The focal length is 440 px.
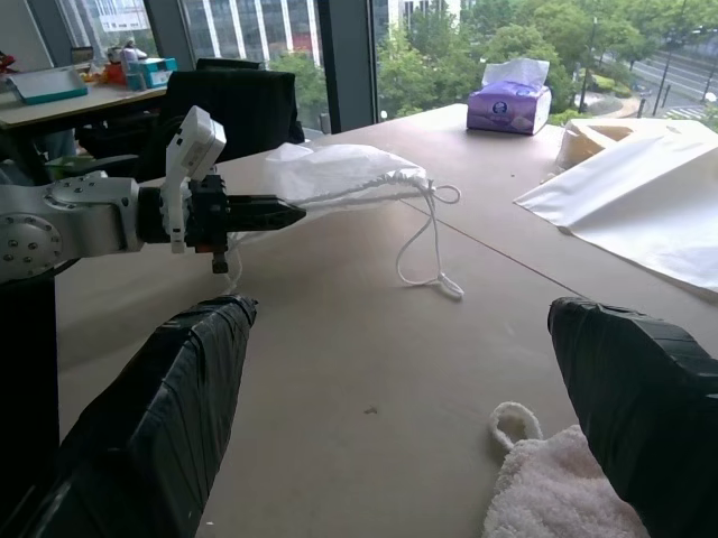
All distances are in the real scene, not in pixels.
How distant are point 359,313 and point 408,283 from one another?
0.055m

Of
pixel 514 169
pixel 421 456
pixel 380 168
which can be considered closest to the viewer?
pixel 421 456

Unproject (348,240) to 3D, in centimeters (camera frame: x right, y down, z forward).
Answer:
(0.0, -3.1, 46.2)

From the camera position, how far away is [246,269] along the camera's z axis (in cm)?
43.7

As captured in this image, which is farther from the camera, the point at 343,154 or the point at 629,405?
the point at 343,154

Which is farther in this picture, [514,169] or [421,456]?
[514,169]

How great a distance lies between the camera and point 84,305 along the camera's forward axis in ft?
1.366

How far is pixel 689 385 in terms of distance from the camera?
0.062 m

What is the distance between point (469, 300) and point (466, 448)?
0.134 m

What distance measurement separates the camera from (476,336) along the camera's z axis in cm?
32.8

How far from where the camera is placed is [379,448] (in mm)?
264

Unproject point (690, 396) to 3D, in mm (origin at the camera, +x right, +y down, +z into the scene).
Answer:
(48, 18, 61)

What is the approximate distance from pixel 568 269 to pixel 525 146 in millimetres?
311

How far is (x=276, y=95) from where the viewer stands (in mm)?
959

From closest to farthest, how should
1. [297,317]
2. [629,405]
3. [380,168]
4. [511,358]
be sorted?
[629,405]
[511,358]
[297,317]
[380,168]

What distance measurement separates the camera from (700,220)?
1.325 ft

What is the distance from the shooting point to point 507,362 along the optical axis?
11.96 inches

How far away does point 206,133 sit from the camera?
0.328m

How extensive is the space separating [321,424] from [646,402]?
0.781ft

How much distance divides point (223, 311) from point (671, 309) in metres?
0.352

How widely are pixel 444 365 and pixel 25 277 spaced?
1.024 ft

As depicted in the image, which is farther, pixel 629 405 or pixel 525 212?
pixel 525 212

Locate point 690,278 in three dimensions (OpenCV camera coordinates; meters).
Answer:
(0.268, 0.007, 0.342)
